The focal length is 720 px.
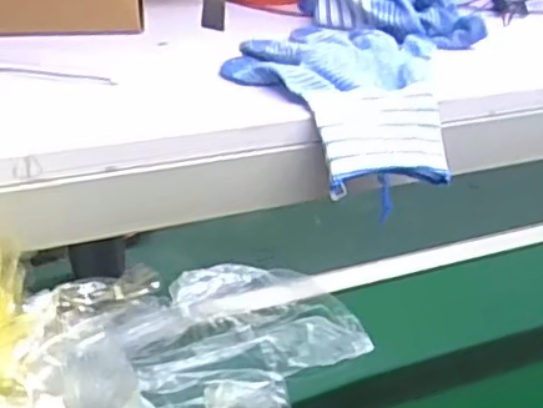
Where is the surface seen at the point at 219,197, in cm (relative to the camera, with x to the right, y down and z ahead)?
(-3.1, -0.4, 42.3)

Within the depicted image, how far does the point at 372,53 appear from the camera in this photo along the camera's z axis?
472 mm

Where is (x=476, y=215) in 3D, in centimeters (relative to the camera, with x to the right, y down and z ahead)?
(44.9, 2.5, 157.0)

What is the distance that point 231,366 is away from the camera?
93.3cm

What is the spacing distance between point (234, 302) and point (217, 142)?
635 millimetres

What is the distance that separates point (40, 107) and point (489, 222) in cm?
138.4

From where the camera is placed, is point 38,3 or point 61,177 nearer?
point 61,177

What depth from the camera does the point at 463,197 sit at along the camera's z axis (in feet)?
5.106

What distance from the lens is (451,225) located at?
1.555 meters

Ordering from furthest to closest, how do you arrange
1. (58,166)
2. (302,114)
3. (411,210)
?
1. (411,210)
2. (302,114)
3. (58,166)

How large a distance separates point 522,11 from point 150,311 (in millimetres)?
577

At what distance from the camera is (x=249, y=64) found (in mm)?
446

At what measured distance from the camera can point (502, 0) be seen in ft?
2.061

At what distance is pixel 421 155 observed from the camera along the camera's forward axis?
0.410m

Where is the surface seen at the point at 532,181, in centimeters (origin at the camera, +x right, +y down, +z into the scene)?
(59.7, -5.1, 163.5)

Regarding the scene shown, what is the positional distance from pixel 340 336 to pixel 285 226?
332 millimetres

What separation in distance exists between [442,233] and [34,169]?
1256mm

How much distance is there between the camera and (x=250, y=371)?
92.9 centimetres

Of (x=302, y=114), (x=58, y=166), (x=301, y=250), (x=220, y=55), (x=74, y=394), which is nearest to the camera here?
(x=58, y=166)

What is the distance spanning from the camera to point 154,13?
1.838 feet

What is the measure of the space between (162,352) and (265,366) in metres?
0.139

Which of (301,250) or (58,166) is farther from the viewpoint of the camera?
(301,250)
